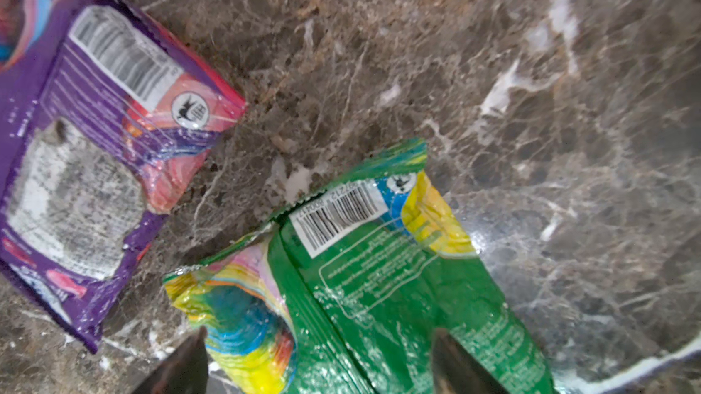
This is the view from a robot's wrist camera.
Compared with the jaws, the green snack packet at (x=395, y=287) is off to the right.
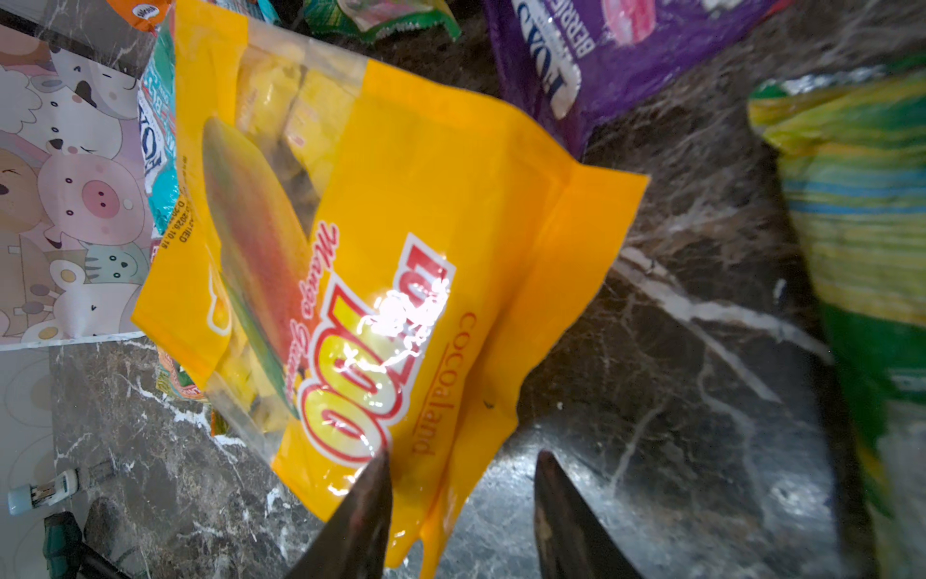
Compared with the jaws, the big yellow packet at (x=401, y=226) is off to the left.
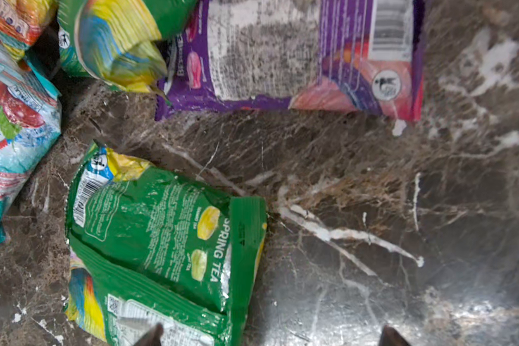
Compared with the jaws, the crinkled green packet at (x=153, y=250) is off to the left.
